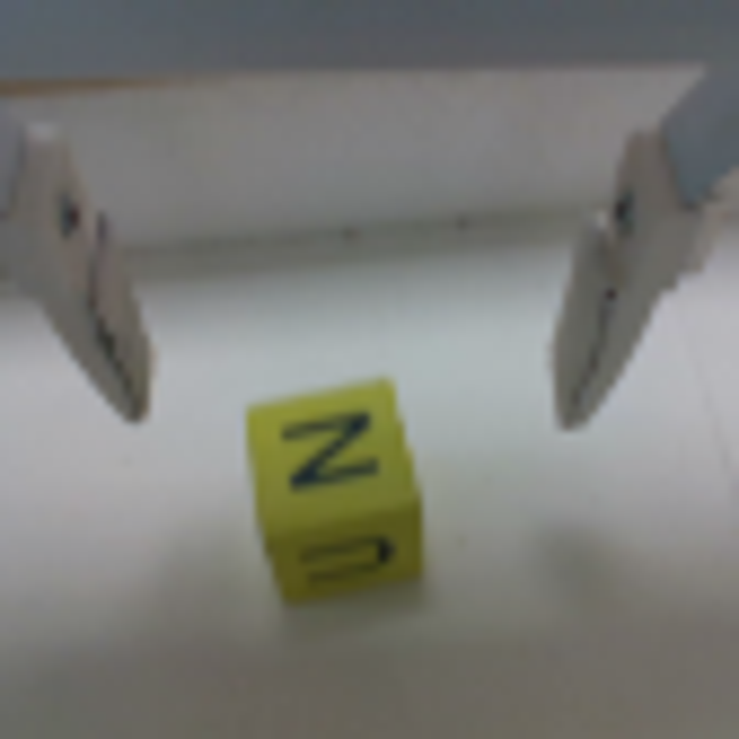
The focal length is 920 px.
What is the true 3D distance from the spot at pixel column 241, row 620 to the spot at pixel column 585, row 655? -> approx. 2.9 inches
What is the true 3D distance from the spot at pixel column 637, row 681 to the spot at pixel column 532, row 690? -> approx. 0.9 inches
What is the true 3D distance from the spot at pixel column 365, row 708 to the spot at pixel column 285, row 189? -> approx. 5.4 inches
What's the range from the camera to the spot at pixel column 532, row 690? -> approx. 7.6 inches
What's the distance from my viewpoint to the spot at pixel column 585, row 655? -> approx. 7.7 inches
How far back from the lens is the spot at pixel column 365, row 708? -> approx. 7.6 inches
